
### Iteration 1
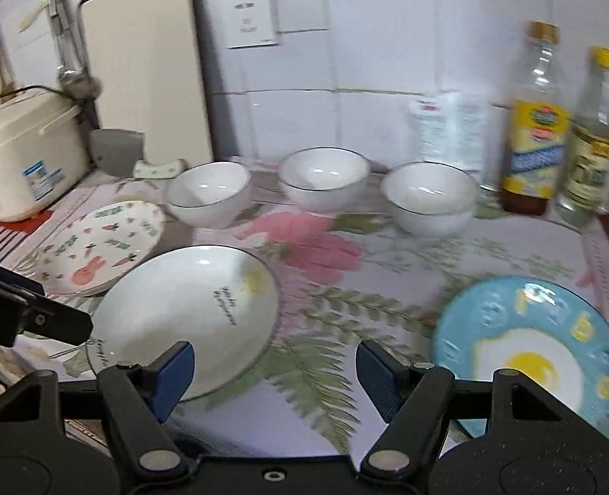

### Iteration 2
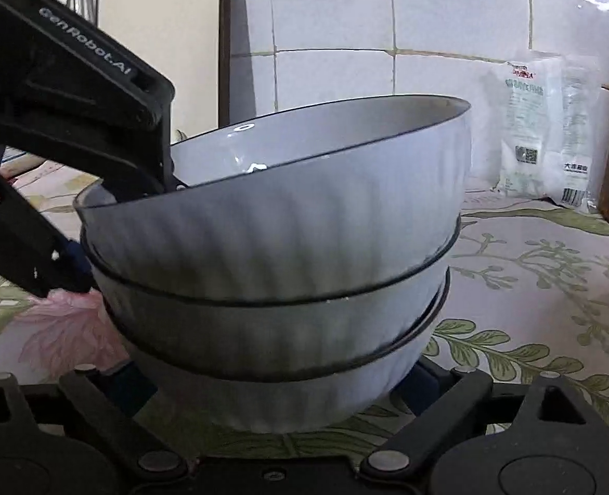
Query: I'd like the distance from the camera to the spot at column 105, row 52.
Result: 3.5 inches
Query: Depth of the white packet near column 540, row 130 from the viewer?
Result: 12.1 inches
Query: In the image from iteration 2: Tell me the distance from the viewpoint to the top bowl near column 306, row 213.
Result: 2.6 inches
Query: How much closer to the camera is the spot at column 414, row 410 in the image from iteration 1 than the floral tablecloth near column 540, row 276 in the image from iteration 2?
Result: 5.8 inches
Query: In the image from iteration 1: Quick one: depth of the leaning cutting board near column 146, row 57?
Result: 22.3 inches
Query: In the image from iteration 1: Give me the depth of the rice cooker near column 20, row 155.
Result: 21.5 inches
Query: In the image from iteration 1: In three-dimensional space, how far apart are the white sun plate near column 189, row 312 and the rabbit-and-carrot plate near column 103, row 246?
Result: 8.4 inches
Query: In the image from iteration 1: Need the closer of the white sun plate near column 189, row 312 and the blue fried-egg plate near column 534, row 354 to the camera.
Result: the blue fried-egg plate
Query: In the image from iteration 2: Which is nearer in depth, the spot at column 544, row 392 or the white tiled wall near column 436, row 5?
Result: the spot at column 544, row 392
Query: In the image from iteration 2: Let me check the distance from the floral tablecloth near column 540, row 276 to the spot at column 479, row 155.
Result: 8.3 inches
